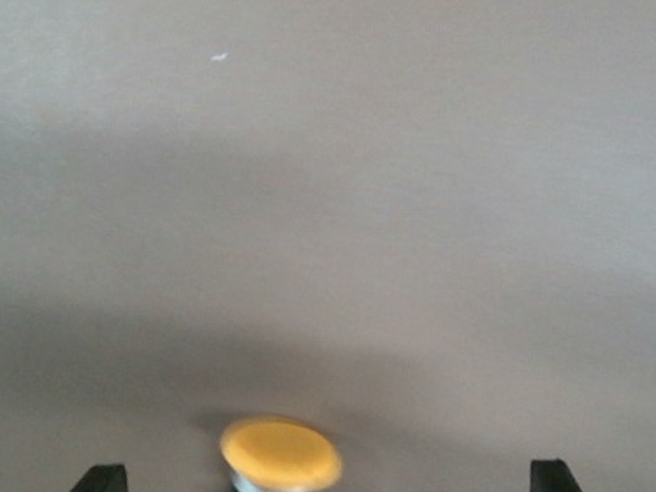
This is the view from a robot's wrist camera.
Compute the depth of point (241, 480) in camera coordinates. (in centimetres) 22.8 centimetres
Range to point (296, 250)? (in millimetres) 245 millimetres
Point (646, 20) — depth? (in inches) 9.0 inches
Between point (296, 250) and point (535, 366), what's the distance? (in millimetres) 96 millimetres
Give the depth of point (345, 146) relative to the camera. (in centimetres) 24.0 centimetres
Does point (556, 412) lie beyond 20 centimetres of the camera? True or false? True
